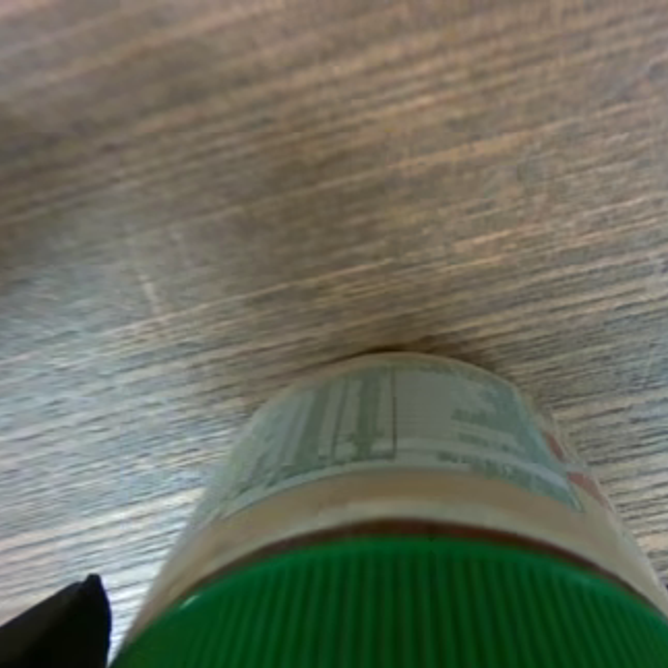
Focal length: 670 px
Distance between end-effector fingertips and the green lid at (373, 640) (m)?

Approximately 0.041 m.

